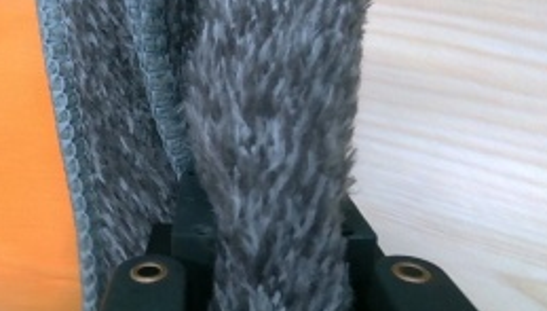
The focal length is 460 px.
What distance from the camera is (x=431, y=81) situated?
221mm

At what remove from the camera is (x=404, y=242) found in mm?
188

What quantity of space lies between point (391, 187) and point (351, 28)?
0.433 feet

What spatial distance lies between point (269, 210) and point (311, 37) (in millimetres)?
28

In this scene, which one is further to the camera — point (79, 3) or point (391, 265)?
point (79, 3)

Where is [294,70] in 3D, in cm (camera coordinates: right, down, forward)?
(0.3, -1.3, 7.3)

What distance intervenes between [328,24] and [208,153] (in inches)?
1.13

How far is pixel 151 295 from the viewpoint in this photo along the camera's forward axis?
65mm

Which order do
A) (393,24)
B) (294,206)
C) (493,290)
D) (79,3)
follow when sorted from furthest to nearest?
(393,24)
(493,290)
(79,3)
(294,206)

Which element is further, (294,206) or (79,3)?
(79,3)

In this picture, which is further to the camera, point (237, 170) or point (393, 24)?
point (393, 24)

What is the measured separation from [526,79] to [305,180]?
0.609 ft

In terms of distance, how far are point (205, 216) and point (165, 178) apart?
2.3 cm

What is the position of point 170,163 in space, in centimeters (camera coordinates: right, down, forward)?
(-2.3, 0.2, 9.8)

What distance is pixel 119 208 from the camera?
9.9 cm

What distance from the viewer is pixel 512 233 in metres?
0.188

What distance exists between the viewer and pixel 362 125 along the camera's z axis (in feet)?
0.697

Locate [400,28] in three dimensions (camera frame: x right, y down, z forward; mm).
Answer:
(61, -62, 236)

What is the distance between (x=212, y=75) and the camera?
0.079m

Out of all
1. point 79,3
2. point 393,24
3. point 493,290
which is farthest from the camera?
point 393,24

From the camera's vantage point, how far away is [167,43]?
91mm

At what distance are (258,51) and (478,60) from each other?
0.592 ft

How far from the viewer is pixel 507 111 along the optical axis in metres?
0.213
